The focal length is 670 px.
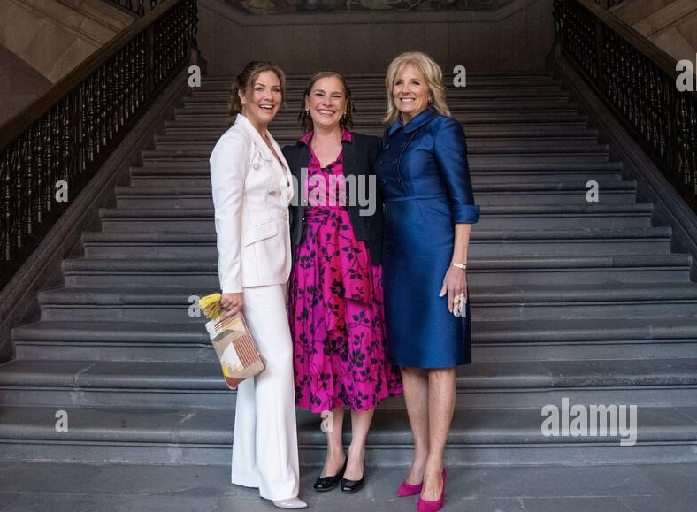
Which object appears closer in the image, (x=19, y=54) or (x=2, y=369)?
(x=2, y=369)

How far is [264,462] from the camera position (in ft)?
9.03

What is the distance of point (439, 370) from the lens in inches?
106

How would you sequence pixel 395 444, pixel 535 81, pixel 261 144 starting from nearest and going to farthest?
pixel 261 144
pixel 395 444
pixel 535 81

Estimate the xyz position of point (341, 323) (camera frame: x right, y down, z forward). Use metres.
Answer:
(-0.03, 0.29, 2.88)

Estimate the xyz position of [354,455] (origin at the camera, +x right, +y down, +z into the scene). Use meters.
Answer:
(0.02, 0.86, 2.94)

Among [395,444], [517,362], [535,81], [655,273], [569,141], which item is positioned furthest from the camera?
[535,81]

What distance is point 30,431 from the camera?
3328mm

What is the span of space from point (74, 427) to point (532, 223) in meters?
3.74

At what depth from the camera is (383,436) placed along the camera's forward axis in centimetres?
331

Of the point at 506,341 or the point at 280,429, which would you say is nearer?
the point at 280,429

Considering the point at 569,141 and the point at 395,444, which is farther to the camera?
the point at 569,141

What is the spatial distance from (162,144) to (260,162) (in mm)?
4433

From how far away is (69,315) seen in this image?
4457 mm

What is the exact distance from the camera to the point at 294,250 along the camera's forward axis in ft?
9.53

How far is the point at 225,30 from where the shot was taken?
10.7 m

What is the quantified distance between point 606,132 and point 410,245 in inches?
187

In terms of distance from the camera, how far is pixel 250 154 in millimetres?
2668

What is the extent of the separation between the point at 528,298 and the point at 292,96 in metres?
4.86

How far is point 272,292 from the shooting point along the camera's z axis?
8.93 ft

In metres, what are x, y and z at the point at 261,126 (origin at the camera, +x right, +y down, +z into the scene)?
(-0.37, -0.55, 2.81)

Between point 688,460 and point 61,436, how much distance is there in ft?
10.1

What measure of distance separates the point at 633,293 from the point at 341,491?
8.73 ft
